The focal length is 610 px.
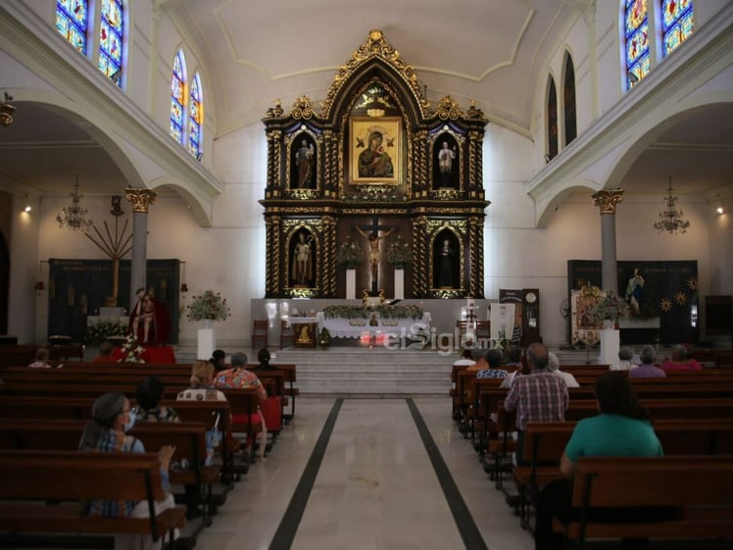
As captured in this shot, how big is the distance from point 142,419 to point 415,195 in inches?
675

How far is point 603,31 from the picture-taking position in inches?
560

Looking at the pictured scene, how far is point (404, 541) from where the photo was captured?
14.9ft

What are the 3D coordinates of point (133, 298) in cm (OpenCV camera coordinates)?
(-555, 56, 1464)

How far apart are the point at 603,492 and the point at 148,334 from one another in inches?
429

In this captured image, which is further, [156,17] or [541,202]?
[541,202]

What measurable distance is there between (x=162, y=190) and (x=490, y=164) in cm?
1124

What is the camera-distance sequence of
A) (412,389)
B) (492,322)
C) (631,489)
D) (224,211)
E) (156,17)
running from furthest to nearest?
(224,211) → (492,322) → (156,17) → (412,389) → (631,489)

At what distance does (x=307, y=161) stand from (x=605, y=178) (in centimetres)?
1070

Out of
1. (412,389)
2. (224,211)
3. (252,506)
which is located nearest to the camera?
(252,506)

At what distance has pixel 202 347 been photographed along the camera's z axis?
12975 mm

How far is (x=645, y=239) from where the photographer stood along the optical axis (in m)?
20.4

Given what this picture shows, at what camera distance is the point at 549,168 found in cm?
1794

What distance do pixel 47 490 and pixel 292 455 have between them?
4.21 meters

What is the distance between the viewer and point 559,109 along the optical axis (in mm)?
17899

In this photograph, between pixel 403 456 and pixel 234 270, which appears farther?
pixel 234 270

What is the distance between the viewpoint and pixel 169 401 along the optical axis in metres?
5.45

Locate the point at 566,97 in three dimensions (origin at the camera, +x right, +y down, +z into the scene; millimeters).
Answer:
(5759, -5095, 17367)

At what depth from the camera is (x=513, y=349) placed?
337 inches

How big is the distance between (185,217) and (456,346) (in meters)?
10.2

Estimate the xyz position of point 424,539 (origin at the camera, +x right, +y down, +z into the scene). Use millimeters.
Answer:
(442, 2002, 4597)

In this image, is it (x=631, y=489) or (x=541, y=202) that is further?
(x=541, y=202)

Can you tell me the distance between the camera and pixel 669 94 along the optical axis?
1099cm
